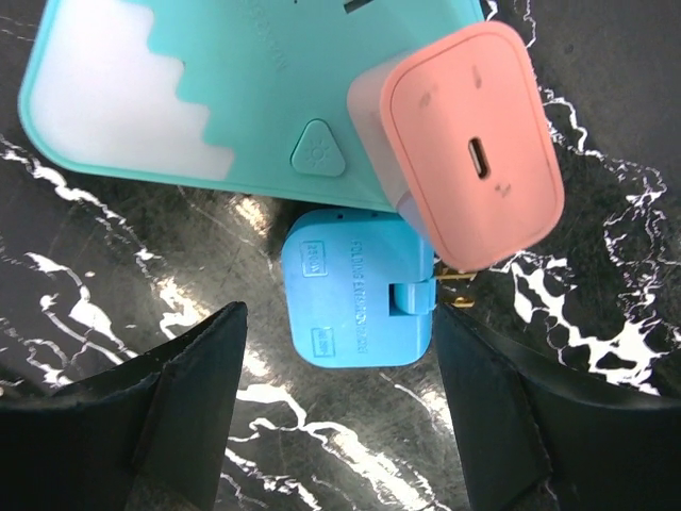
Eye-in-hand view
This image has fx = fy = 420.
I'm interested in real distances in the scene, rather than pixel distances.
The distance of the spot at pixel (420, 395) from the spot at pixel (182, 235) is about 13.1 centimeters.
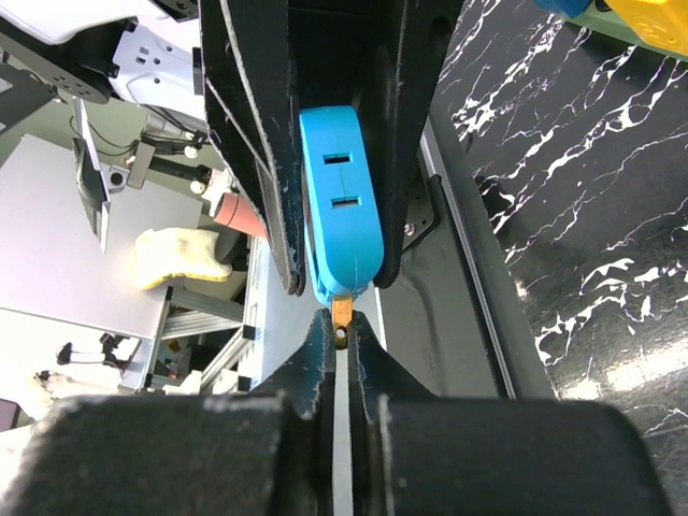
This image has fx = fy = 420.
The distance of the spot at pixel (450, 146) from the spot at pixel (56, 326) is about 298.9 centimeters.
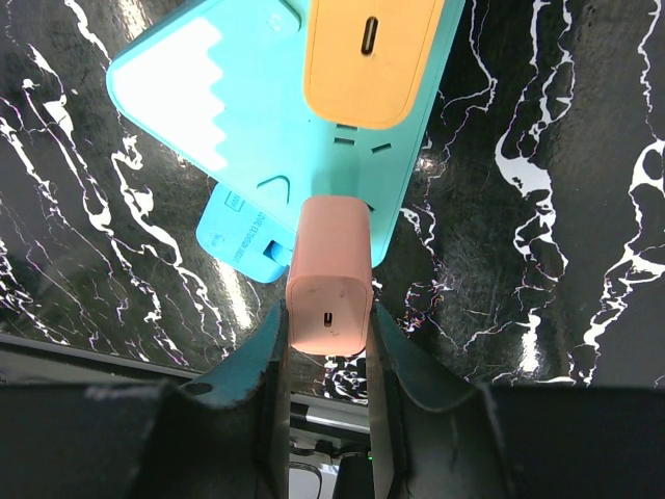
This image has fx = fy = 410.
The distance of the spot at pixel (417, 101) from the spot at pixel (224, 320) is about 23.7 centimeters.
